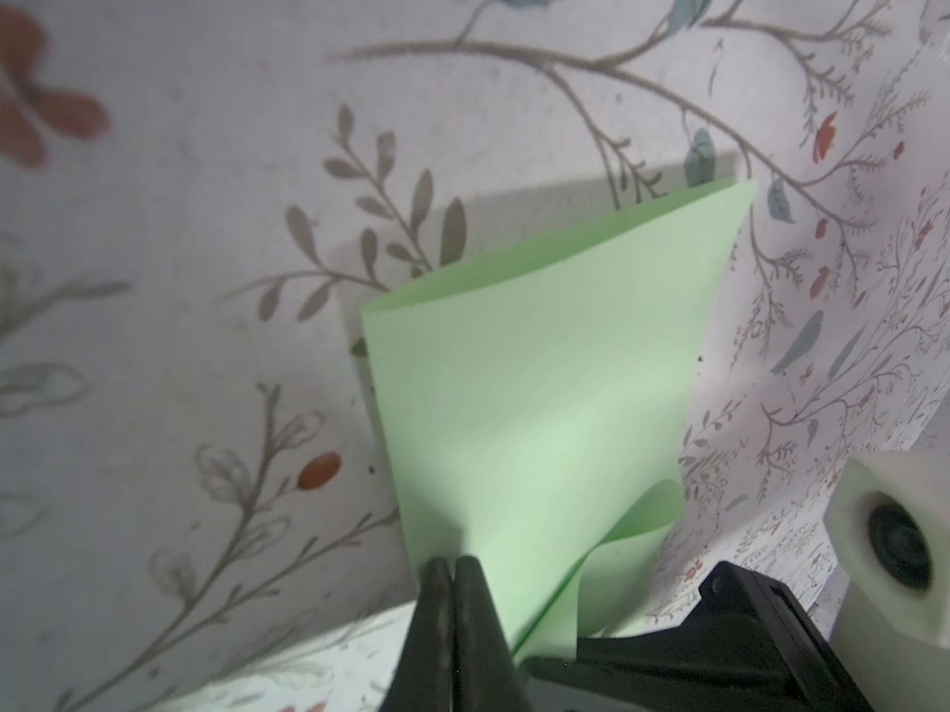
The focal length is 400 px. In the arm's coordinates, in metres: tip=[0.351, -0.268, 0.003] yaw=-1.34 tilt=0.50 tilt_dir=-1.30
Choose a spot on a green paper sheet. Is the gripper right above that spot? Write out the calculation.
Green paper sheet: at (535, 349)
Where the gripper would land: (445, 568)
Error right in the image ≈ 0.020 m
Error up in the image ≈ 0.052 m
Image right, in the arm's axes = (cos(yaw), sin(yaw)) = (cos(-1.34), sin(-1.34)) = (0.229, -0.973)
Image up, in the arm's axes = (-sin(yaw), cos(yaw)) = (0.973, 0.229)
Move = error right * image right + error up * image up = 0.020 * (0.229, -0.973) + 0.052 * (0.973, 0.229) = (0.055, -0.008) m
Target = tip + move = (0.351, -0.268) + (0.055, -0.008) = (0.406, -0.276) m
Length of the move = sqrt(0.055^2 + (-0.008)^2) = 0.056 m
Lined up (within 0.02 m)? 0.056 >= 0.02, so no
